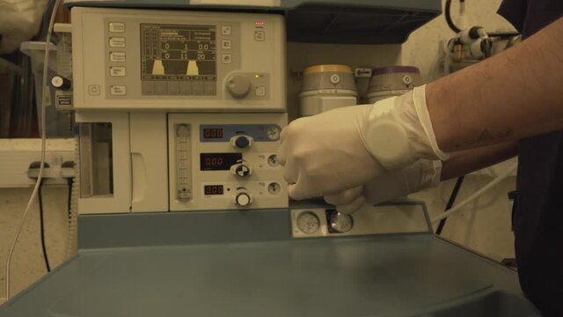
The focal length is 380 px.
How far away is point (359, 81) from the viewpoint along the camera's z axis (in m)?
1.11

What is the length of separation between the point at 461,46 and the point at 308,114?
63cm

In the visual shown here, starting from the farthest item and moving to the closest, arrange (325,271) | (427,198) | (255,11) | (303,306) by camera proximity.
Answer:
(427,198)
(255,11)
(325,271)
(303,306)

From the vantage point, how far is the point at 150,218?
85cm

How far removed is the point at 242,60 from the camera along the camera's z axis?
84 centimetres

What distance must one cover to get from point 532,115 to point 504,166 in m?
1.03

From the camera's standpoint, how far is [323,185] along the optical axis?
635 mm

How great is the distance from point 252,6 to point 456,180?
940mm

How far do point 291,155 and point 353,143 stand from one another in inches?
5.1

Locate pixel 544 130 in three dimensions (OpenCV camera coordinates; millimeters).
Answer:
(306, -32, 444)

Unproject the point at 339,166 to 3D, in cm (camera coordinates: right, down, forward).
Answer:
(9, 1, 60)

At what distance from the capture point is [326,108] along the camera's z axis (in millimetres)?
911

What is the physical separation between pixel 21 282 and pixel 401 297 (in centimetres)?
121

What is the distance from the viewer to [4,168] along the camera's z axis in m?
1.12

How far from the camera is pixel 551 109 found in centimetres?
40

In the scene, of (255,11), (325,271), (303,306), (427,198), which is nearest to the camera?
(303,306)

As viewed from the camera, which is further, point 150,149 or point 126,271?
point 150,149

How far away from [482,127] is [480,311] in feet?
1.03

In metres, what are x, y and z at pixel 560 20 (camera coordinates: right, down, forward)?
(0.29, -0.14, 0.39)

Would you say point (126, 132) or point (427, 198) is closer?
point (126, 132)

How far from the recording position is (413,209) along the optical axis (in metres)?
0.97

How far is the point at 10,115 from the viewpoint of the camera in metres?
1.22

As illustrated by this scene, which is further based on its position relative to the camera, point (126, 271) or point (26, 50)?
point (26, 50)
